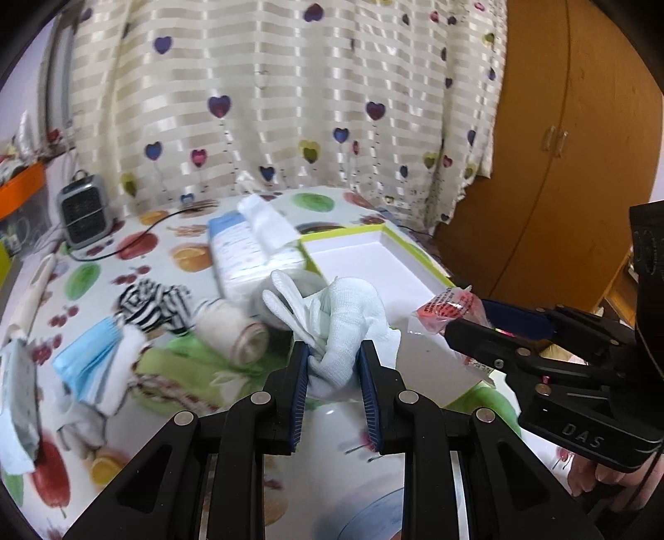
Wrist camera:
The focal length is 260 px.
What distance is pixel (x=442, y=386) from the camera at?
Its depth is about 22.7 cm.
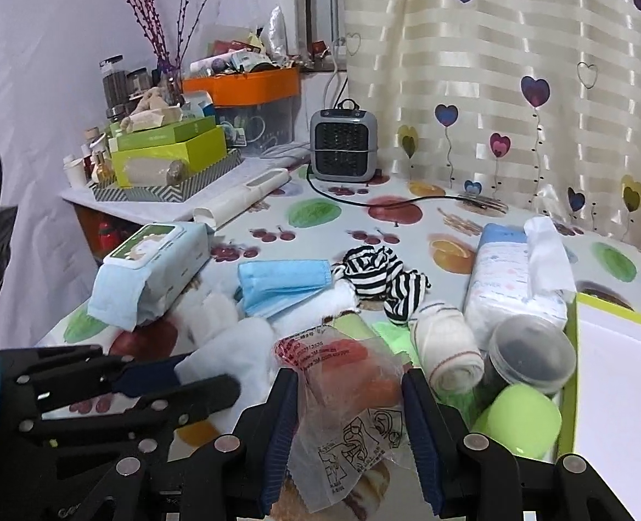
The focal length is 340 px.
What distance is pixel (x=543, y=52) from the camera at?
Its depth is about 44.6 cm.
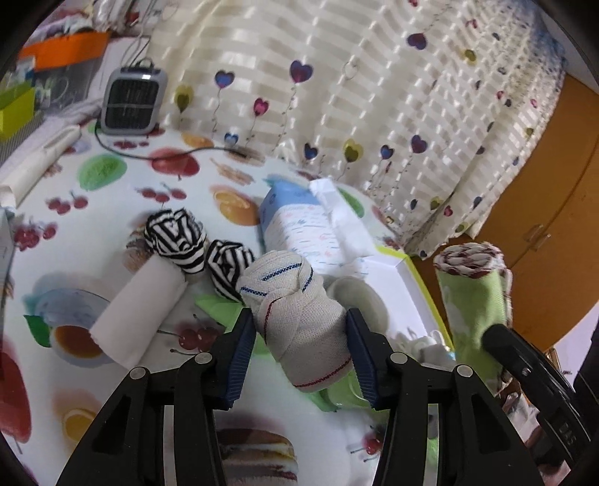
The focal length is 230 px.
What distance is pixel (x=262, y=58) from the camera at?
Its depth is about 39.0 cm.
